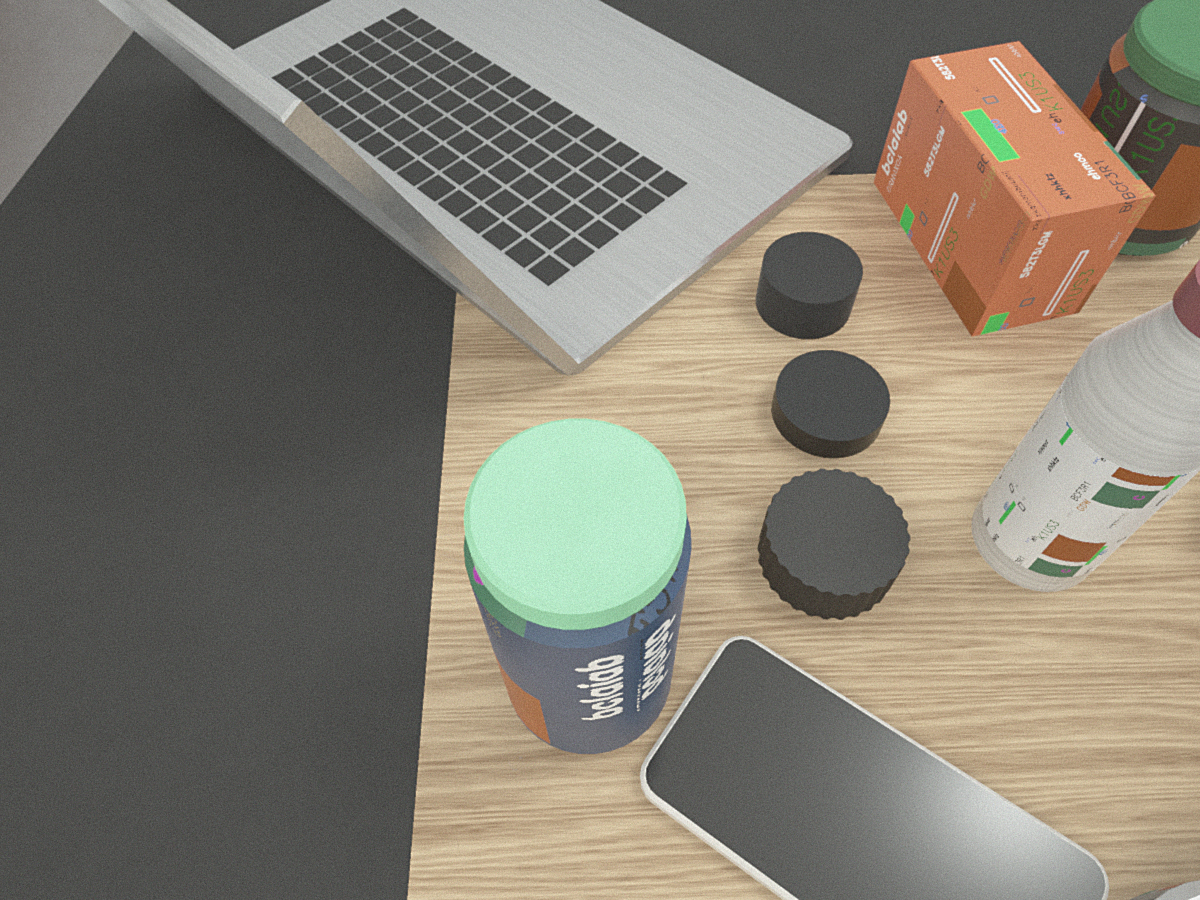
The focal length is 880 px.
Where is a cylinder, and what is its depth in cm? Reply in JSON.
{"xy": [808, 285], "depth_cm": 44.4}
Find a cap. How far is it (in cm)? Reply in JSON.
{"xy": [830, 403], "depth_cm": 41.8}
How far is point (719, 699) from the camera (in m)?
0.350
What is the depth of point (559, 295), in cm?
46.4
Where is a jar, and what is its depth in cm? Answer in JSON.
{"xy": [580, 578], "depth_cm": 23.4}
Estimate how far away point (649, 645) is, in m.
0.263
